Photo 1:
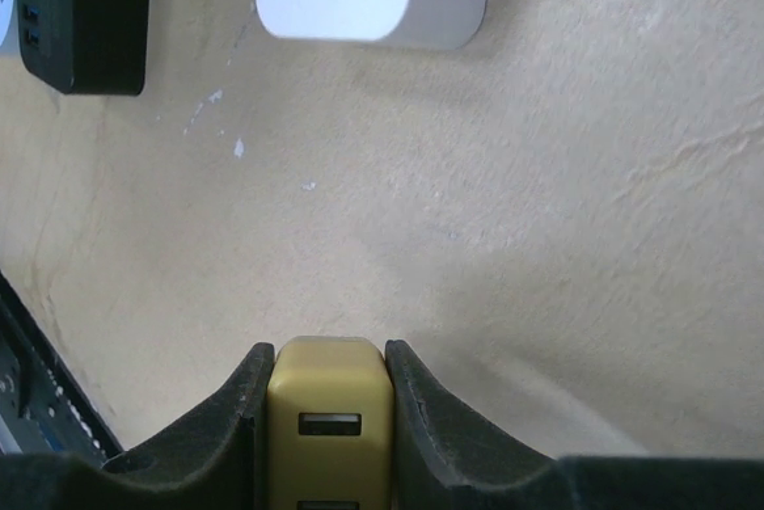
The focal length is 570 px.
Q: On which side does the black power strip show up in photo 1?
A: left
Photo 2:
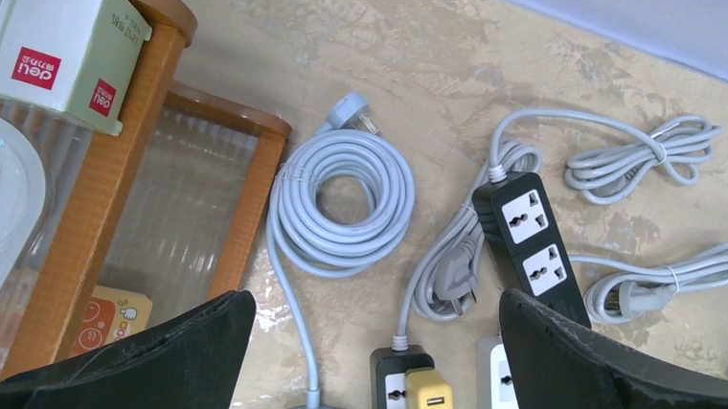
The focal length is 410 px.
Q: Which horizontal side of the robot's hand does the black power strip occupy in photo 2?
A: right
